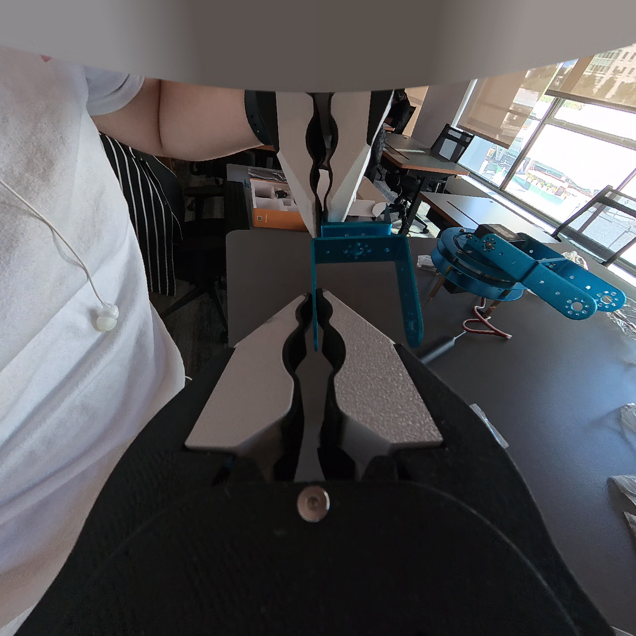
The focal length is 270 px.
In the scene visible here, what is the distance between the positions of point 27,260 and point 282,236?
310 mm

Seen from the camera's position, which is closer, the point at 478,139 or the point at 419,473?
the point at 419,473

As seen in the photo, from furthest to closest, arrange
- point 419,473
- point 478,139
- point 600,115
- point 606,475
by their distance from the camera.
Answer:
point 478,139 > point 600,115 > point 606,475 > point 419,473

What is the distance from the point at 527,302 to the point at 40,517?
0.564m

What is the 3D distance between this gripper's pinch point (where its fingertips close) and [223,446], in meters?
0.102

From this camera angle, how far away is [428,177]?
2.459 m

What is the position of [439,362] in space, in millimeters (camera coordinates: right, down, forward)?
(132, 48, 290)

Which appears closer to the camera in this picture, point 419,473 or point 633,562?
point 419,473

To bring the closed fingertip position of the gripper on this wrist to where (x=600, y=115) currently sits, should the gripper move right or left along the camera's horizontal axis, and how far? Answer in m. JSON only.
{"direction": "right", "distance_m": 2.933}

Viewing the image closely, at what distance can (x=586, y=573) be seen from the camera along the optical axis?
7.03 inches

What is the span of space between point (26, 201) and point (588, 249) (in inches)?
115.22

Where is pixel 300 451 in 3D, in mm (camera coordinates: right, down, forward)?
(-13, 101, 201)

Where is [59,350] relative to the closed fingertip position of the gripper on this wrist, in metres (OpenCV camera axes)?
(-0.151, 0.032, 0.004)

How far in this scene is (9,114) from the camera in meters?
0.135

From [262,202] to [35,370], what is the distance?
1.228 m

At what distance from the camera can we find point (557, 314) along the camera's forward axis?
15.67 inches

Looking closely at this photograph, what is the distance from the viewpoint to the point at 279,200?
125.5 cm

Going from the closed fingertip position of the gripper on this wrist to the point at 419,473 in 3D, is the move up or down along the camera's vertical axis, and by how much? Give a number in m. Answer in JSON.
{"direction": "down", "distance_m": 0.047}

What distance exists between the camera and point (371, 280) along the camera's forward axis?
1.232 ft

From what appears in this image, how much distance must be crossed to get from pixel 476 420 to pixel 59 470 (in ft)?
0.776

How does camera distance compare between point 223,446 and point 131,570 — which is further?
point 223,446

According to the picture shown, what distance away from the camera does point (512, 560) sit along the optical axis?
0.043 meters

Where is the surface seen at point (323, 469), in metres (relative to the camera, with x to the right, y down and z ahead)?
(0.004, 0.111, 0.195)

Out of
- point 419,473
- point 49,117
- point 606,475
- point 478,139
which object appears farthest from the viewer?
point 478,139

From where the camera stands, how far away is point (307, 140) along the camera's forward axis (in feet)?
0.562

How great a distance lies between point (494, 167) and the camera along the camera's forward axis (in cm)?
390.4

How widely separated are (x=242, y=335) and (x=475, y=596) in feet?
0.818
